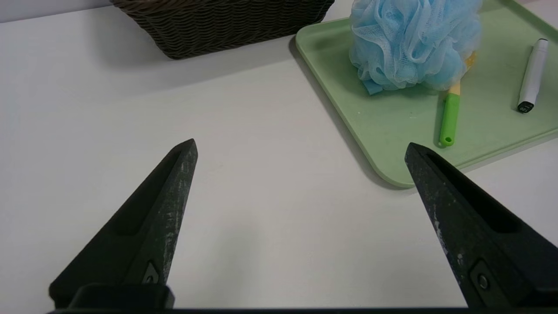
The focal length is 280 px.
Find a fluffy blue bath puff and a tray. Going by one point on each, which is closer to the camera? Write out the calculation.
Fluffy blue bath puff: pixel (417, 35), depth ≈ 27.6 cm
Tray: pixel (392, 119), depth ≈ 32.4 cm
Depths: 27.6 < 32.4
Closer: fluffy blue bath puff
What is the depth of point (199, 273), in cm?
23.4
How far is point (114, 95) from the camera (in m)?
0.336
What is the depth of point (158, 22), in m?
0.304
